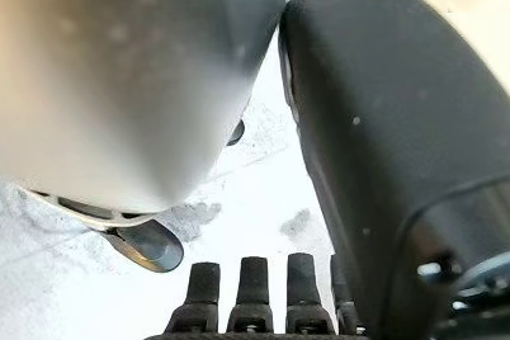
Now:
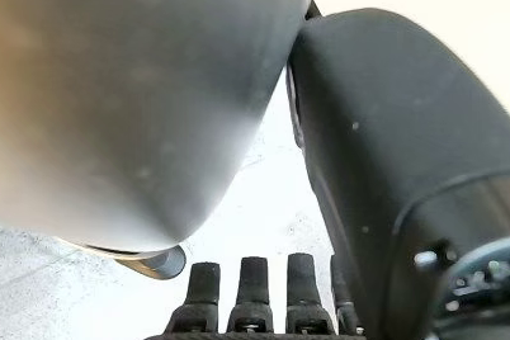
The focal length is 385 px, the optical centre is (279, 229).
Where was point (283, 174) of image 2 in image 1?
[287, 171]
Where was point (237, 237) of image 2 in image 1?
[238, 237]
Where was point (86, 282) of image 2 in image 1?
[83, 268]
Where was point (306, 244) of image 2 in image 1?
[306, 243]
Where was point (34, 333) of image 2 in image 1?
[27, 315]
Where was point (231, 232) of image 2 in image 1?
[231, 227]
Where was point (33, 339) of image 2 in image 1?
[25, 322]
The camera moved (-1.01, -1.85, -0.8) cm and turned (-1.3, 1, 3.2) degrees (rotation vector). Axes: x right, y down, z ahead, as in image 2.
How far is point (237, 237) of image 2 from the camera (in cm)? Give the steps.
Same point in image 1: (238, 237)
Lens distortion: small
With the camera's turn undone = (238, 237) rotated by (1.3, -1, -3.2) degrees = (231, 231)
Parallax in x = 231 − 237 = -6 px, too small to triangulate
Depth by eye ≈ 62.4 cm
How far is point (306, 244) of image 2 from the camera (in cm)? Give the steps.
Same point in image 1: (306, 243)
Lens distortion: small
With the camera's turn undone = (306, 243) rotated by (1.3, -1, -3.2) degrees = (300, 233)
Parallax in y = 233 − 244 = -11 px
Pixels from centre = 233 − 229 = 4 px
Depth = (focal length × move down − pixels from centre × move ahead) / parallax = (385 × (-1.85) − 4 × (-0.8)) / (-11) = (-712.25 − (-3.2)) / (-11) = -709.05 / (-11) = 64.5 cm
